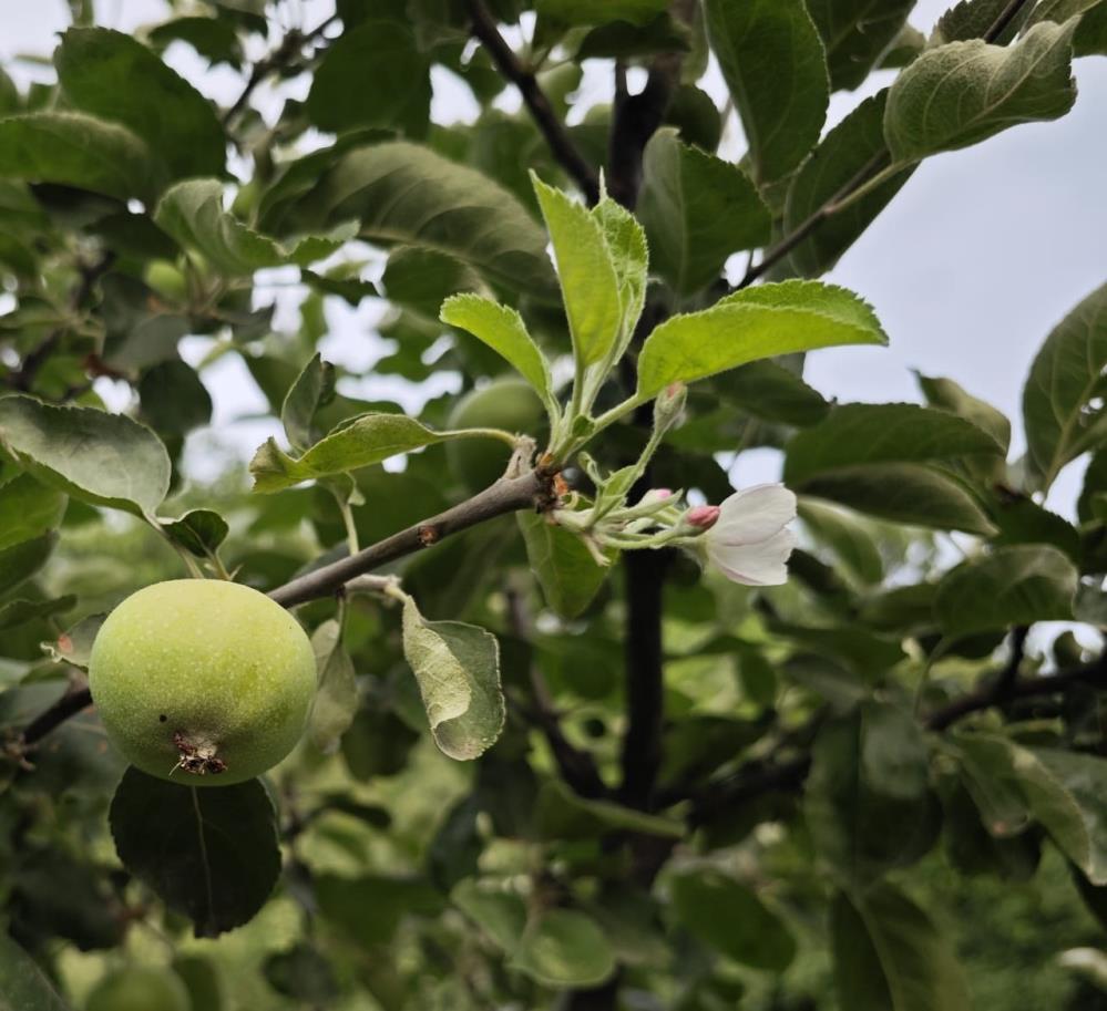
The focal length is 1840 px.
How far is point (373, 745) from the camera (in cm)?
67.8
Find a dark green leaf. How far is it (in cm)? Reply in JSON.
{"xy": [831, 185], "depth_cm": 49.9}
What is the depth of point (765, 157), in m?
0.52
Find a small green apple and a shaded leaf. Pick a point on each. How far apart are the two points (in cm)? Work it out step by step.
Small green apple: at (202, 681), depth ≈ 37.4 cm
Shaded leaf: at (754, 332), depth ≈ 37.4 cm
Offset in the image plane ≈ 13.3 cm
Depth offset = 37.4 - 37.4 = 0.0 cm
Straight-line distance = sqrt(offset in the image plane^2 + depth offset^2) = sqrt(13.3^2 + 0.0^2) = 13.3 cm
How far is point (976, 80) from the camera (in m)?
0.44
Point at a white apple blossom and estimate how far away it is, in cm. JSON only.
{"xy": [749, 534], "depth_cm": 39.4}
